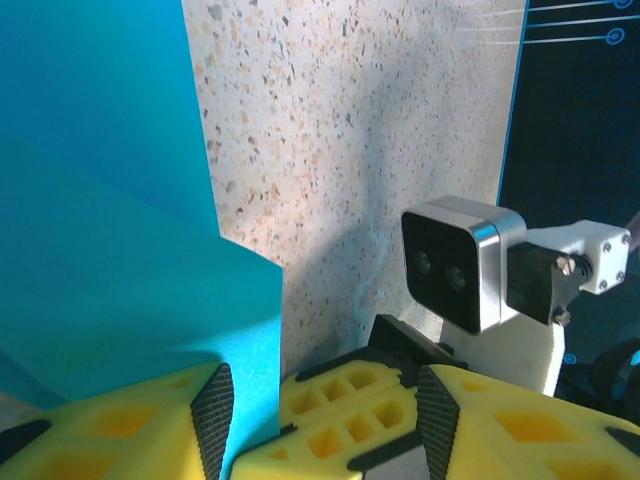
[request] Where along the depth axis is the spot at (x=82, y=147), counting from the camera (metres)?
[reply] 0.073 metres.
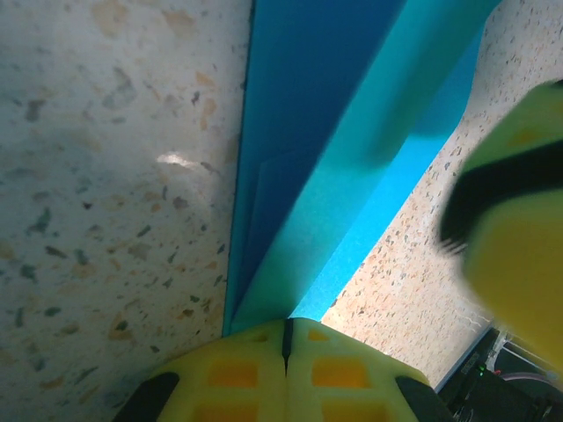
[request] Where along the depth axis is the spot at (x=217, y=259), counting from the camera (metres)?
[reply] 0.068 metres.
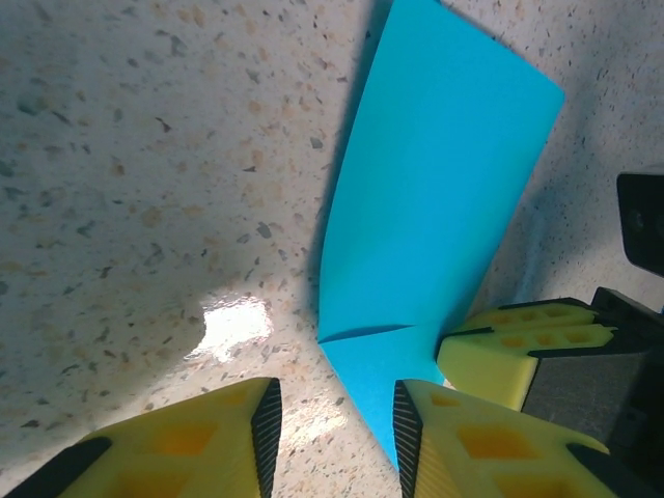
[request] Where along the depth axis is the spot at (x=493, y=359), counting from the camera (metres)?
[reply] 0.152 metres.
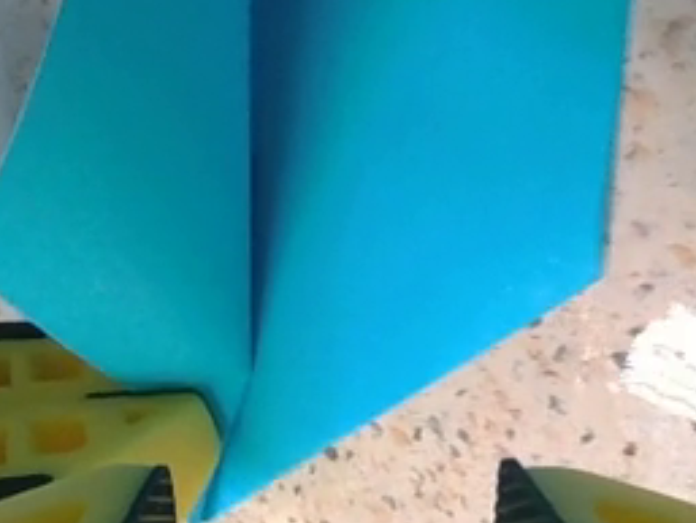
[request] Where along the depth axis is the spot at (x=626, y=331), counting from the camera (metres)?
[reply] 0.135 metres.
